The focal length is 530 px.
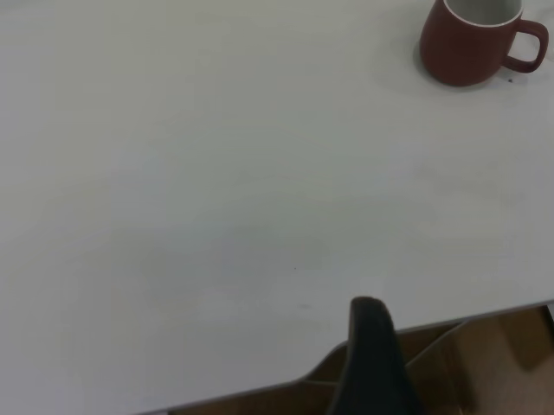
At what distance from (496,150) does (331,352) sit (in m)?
0.263

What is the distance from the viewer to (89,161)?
0.529 m

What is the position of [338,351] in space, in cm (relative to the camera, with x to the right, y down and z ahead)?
(4.8, 11.8, 45.3)

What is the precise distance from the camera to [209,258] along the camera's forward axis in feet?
1.591

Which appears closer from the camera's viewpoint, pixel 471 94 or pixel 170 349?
pixel 170 349

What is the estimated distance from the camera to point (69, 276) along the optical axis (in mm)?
478

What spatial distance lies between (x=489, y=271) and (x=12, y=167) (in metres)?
0.464

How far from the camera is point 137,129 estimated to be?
545 millimetres

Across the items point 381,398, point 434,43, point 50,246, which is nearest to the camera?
point 381,398

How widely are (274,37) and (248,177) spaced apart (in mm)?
182

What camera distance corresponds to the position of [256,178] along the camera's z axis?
1.707ft

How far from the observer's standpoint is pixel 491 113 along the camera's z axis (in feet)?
1.817

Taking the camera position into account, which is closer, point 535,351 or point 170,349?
point 170,349

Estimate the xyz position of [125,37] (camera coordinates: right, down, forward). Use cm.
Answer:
(-17.6, -19.8, 59.8)

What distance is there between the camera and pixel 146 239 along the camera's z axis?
0.493 m

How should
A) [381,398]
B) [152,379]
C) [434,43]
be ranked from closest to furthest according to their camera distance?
[381,398]
[152,379]
[434,43]

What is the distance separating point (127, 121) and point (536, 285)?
0.422 meters

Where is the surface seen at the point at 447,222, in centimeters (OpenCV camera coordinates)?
(15.4, 0.8, 50.0)

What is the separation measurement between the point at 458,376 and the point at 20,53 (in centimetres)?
112.4

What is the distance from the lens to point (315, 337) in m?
0.454

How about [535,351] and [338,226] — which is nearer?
[338,226]

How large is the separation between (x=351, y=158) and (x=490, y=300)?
184 mm

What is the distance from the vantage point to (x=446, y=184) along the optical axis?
1.697 feet
